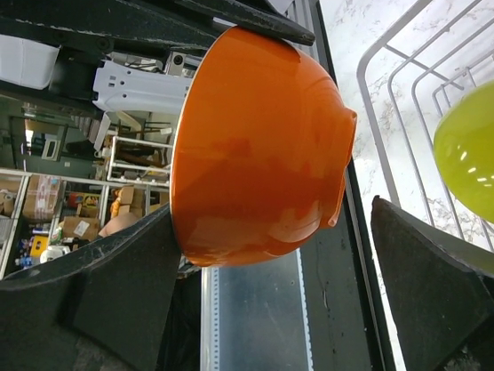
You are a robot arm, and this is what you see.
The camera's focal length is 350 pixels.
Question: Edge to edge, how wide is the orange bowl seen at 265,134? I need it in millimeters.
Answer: 66mm

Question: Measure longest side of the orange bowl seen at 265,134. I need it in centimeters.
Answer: Best guess, 9.3cm.

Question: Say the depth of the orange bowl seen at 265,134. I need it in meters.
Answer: Its depth is about 0.124m.

